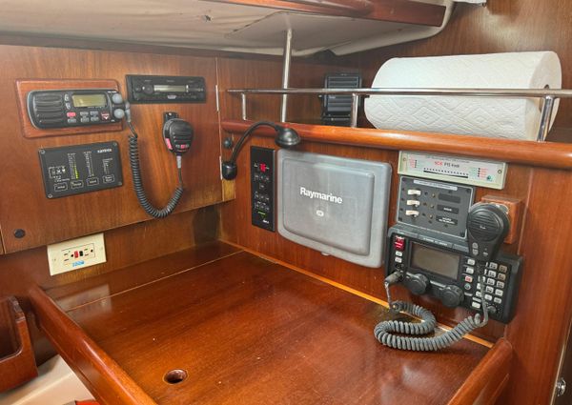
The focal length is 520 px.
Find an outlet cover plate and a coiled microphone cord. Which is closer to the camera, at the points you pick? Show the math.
Outlet cover plate: at (76, 253), depth ≈ 96.4 cm
Coiled microphone cord: at (424, 325), depth ≈ 78.3 cm
Comparison: 78.3 < 96.4
Answer: coiled microphone cord
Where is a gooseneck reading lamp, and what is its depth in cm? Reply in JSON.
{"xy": [280, 141], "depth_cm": 91.9}
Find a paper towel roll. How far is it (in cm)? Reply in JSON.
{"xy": [465, 107], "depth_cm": 74.4}
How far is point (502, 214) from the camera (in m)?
0.684
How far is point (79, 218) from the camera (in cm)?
92.6
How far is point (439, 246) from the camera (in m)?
0.774
